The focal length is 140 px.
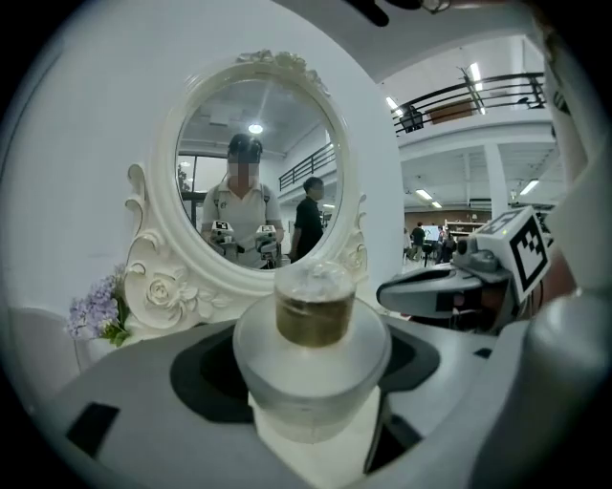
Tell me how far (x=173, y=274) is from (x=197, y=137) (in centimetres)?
28.6

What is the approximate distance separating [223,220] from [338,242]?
1.008ft

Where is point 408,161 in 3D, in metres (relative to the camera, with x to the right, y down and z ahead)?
(1.907, -1.561, 2.147)

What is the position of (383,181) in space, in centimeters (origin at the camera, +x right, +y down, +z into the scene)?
(36.1, -29.7, 59.8)

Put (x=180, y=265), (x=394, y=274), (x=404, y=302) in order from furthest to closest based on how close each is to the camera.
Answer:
(x=394, y=274)
(x=180, y=265)
(x=404, y=302)

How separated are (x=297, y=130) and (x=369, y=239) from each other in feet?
1.471

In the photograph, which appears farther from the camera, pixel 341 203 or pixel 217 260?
pixel 341 203

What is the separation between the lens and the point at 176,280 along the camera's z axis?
20.4cm

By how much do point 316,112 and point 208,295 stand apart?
60.9 cm

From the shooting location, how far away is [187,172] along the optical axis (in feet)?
0.736

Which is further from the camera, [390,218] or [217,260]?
[390,218]

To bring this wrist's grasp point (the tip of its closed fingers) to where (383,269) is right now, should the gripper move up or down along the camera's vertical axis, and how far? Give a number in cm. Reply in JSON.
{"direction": "down", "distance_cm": 6.6}

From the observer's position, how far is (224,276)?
247mm

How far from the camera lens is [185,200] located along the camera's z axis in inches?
8.91

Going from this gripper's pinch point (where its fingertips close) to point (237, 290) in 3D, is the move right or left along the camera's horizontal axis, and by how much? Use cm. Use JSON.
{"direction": "left", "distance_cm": 14.4}

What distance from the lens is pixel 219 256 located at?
0.250 m

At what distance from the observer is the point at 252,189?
1.018ft

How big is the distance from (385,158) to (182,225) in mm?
846

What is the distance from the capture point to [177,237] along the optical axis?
0.199 metres

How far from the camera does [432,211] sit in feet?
14.870

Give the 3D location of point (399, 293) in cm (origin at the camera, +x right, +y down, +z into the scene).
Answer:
(9.4, 4.9, 12.8)

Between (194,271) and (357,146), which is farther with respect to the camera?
(357,146)

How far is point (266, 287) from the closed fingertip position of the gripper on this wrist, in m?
0.212

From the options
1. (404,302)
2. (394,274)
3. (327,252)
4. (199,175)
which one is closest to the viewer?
(404,302)

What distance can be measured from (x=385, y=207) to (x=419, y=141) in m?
2.536

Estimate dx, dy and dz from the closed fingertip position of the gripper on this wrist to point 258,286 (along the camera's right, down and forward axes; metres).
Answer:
(-0.108, 0.032, 0.177)

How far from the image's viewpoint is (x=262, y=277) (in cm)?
29.4
